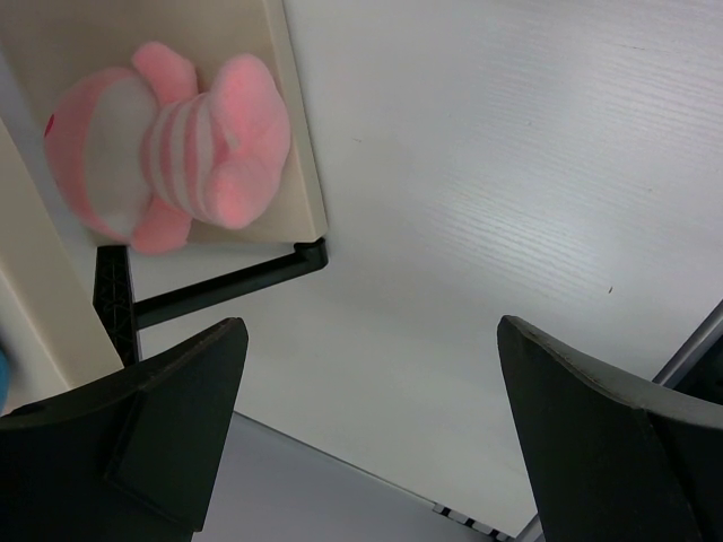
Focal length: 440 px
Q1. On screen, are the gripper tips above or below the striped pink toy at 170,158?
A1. below

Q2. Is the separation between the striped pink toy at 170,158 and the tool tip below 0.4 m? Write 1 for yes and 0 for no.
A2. 1

